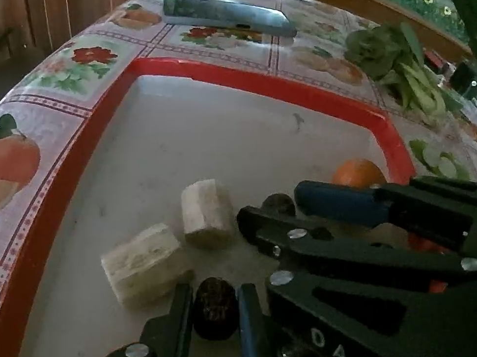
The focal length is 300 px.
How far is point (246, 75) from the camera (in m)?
0.194
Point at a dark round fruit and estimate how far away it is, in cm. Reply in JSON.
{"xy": [216, 310], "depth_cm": 11.0}
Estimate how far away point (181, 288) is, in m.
0.114
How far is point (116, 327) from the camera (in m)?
0.120
